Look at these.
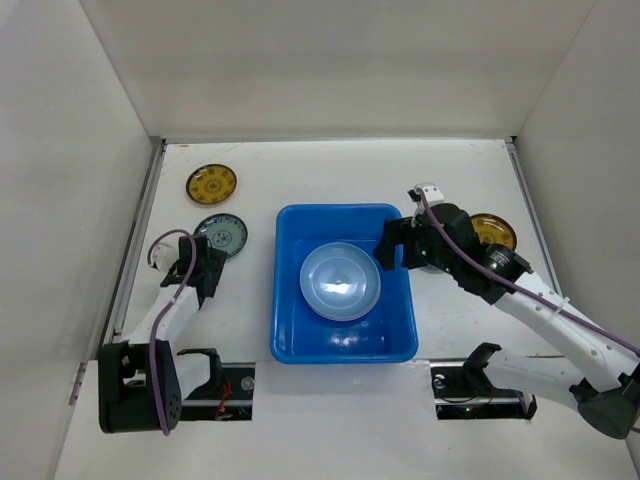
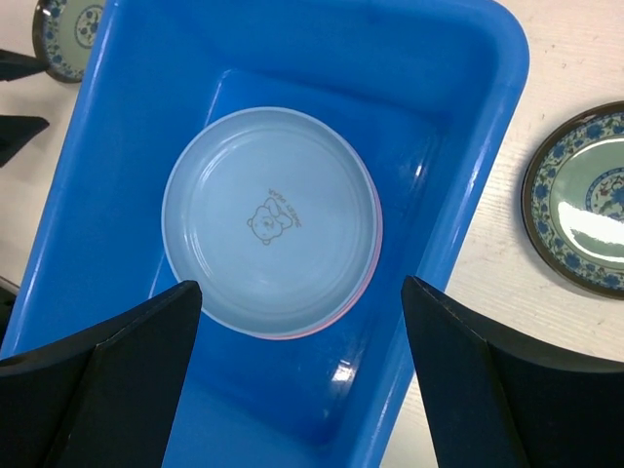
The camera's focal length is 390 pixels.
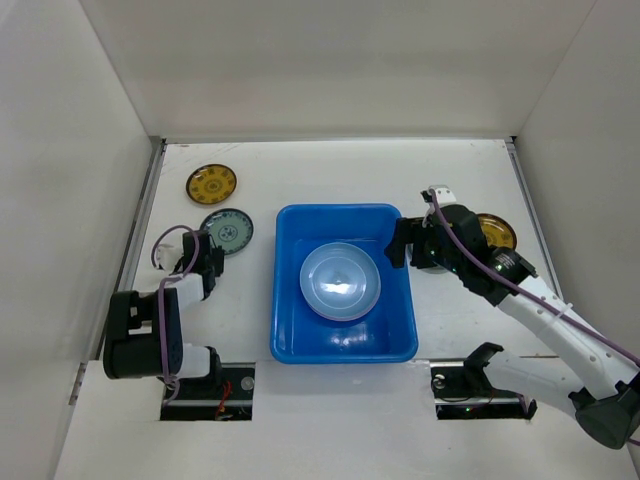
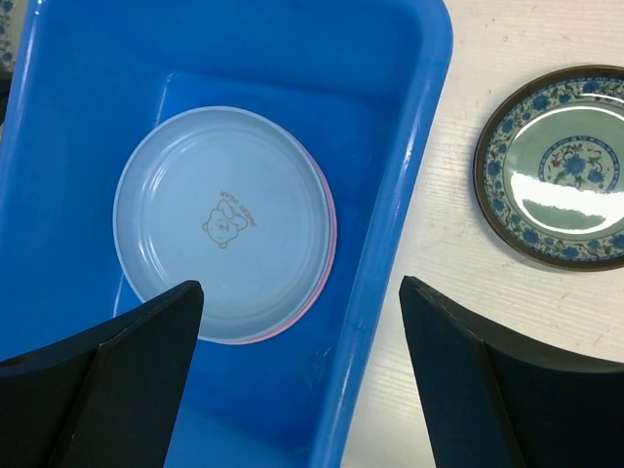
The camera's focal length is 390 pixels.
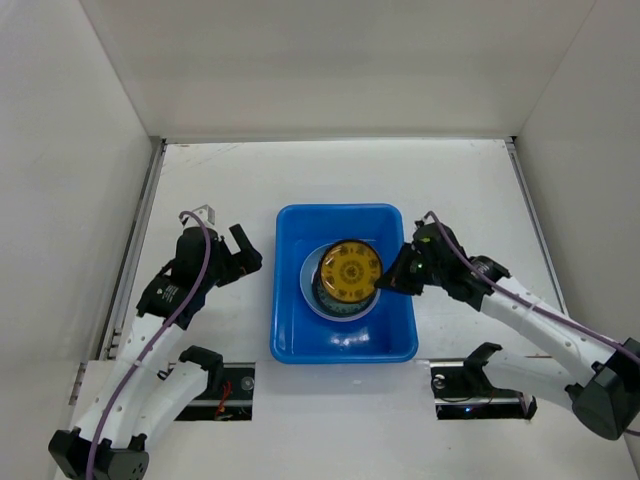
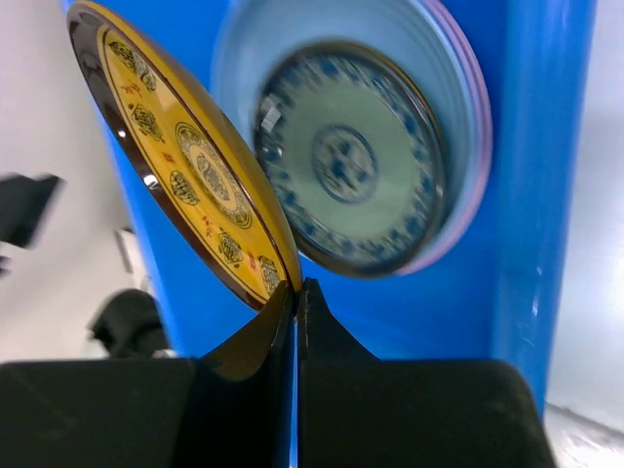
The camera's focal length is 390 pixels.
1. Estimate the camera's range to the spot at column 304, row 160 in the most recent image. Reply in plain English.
The spot at column 304, row 160 in the most recent image sits about 0.277 m away.
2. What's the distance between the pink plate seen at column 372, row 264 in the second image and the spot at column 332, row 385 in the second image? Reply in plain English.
0.127 m or so.
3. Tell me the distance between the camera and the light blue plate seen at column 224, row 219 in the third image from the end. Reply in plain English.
The depth is 0.342 m.
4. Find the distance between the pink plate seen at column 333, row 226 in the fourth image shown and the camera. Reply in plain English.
Estimated at 0.307 m.
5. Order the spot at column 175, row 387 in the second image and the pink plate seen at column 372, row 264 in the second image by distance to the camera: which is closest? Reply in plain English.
The spot at column 175, row 387 in the second image is nearer the lens.
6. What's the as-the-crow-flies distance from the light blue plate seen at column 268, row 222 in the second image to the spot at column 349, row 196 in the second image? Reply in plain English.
Roughly 0.080 m in a straight line.
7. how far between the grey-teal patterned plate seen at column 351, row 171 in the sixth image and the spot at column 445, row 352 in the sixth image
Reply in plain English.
About 0.162 m apart.
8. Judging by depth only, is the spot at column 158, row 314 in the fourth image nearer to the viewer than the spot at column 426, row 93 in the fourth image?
yes
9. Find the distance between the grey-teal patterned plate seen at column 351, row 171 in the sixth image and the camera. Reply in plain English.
Estimated at 0.257 m.
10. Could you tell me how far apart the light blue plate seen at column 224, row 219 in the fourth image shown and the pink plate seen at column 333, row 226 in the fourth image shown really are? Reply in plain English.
Around 0.101 m.
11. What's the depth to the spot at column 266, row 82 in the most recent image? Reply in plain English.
Looks like 0.264 m.
